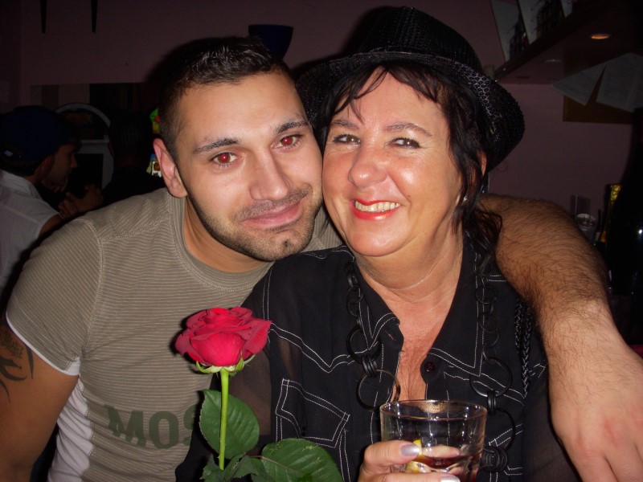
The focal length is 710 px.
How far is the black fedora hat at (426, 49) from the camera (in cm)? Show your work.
Opposite edges: (298, 78), (523, 136)
True size ≈ 25.7 cm
Size in the image = √((523 − 298)² + (136 − 78)²) = 232 px
Distance = focal length × true size / size in the image = 710 × 25.7 / 232 = 78.7 cm
